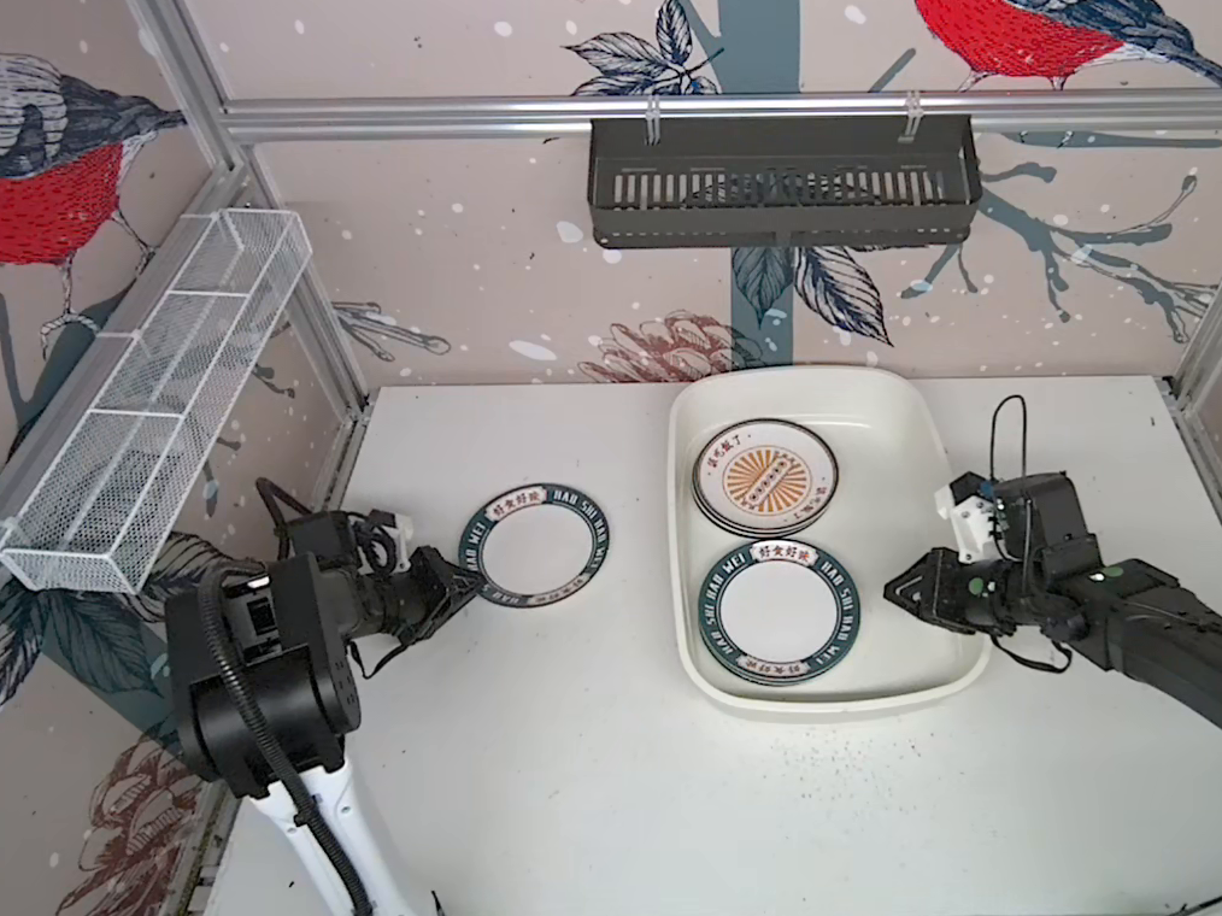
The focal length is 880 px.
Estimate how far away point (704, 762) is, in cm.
90.1
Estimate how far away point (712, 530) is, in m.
1.071
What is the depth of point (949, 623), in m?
0.791
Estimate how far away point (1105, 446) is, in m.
1.177
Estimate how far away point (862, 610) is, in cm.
97.9
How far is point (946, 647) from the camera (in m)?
0.968
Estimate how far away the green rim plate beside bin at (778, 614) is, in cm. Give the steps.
Real size ~ 18.6 cm
Edges: (721, 556), (836, 671)
Apparent size = sqrt((836 - 721)**2 + (671 - 556)**2) = 163 px
Depth = focal length * real size / apparent size = 880 * 18.6 / 163 = 100.4 cm
